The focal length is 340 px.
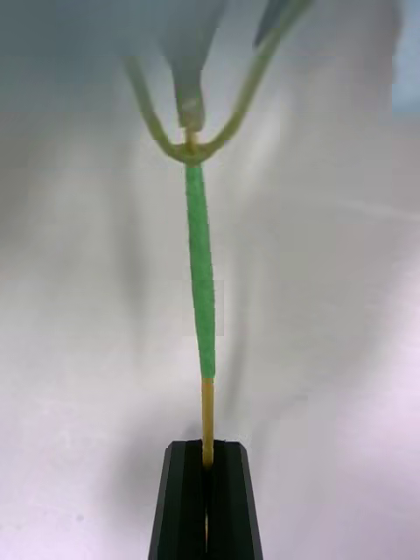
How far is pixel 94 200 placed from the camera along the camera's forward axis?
0.120 m

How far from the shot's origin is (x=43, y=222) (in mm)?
122
